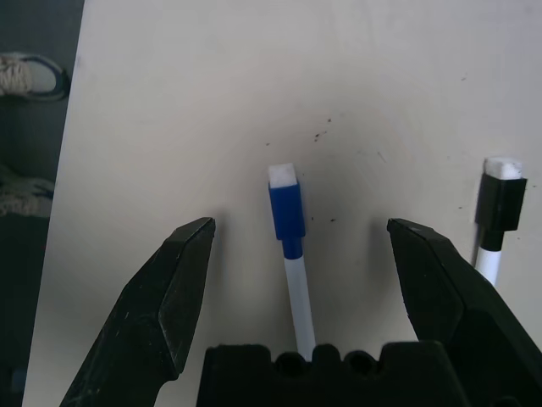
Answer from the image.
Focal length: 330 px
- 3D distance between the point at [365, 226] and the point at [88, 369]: 12.2 cm.
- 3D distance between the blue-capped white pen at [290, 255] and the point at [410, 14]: 10.7 cm.
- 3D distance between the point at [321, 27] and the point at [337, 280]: 11.1 cm.
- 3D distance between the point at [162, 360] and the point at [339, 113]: 10.8 cm.
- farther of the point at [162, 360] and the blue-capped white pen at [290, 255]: The blue-capped white pen at [290, 255].
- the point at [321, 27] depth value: 12.6 cm.
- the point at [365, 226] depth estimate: 15.4 cm.
